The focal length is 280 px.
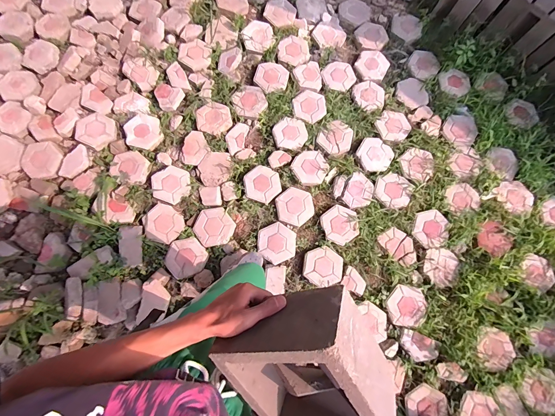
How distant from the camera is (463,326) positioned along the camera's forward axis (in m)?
1.379

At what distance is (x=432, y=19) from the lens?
67.34 inches

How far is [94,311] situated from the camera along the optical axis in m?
1.305

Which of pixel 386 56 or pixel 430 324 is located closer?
pixel 430 324

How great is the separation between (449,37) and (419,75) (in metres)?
0.260

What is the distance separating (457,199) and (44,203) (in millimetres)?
2225

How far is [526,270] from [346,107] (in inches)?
50.69

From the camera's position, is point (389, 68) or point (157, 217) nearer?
point (157, 217)

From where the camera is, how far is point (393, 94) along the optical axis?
5.501 feet

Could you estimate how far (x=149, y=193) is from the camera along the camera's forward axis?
1528 mm

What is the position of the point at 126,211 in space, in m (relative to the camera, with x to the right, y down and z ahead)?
(-0.794, 0.018, 1.467)

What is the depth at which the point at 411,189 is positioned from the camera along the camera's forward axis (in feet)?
5.042

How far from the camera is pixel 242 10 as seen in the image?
1.757 m

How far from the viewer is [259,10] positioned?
1.767 meters

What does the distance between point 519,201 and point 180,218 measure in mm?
1840

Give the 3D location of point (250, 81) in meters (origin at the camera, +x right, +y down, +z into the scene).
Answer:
(-0.163, -0.777, 1.709)

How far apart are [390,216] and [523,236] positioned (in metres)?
0.688

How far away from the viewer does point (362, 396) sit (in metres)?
0.333

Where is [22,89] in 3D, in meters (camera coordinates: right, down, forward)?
(-1.428, -0.664, 1.563)

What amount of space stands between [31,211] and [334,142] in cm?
166.2

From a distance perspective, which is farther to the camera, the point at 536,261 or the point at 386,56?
the point at 386,56
